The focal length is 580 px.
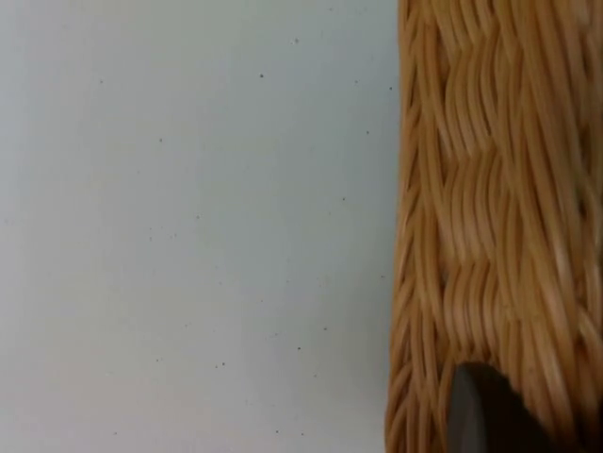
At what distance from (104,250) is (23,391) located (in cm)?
4.9

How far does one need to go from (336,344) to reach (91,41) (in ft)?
0.473

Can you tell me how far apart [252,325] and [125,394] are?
0.051 meters

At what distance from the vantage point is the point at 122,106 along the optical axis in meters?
0.198

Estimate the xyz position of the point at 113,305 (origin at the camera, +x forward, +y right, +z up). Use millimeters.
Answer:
(193, -64, -23)

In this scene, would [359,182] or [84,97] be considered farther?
[359,182]

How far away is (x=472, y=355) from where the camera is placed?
0.122m

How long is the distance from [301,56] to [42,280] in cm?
13.0

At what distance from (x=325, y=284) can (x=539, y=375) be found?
0.139 metres

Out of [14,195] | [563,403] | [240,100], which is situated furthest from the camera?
[240,100]

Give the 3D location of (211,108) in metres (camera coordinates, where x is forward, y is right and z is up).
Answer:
(0.214, -0.035, 0.048)

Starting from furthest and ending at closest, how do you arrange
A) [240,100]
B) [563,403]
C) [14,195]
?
[240,100] > [14,195] > [563,403]

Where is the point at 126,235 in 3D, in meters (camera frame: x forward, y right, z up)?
(0.196, -0.060, 0.000)

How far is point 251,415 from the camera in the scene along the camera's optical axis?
216mm

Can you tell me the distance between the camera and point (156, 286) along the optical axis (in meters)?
0.201

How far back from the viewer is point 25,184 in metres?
0.182

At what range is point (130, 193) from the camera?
0.649ft

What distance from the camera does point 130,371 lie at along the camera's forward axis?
0.638 feet

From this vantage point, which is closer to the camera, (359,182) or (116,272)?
(116,272)

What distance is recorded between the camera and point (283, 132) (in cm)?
22.9

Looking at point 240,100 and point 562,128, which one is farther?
point 240,100

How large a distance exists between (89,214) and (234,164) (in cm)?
5.5

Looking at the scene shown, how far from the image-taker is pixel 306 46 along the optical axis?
237 mm
